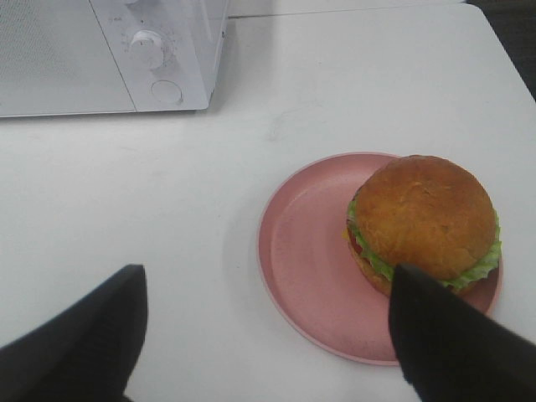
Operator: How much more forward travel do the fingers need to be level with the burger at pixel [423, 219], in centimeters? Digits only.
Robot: 16.9
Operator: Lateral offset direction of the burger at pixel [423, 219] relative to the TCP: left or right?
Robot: right
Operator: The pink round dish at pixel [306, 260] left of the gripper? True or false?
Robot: False
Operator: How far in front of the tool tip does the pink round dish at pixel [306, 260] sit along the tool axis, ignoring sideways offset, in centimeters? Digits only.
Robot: 23.5
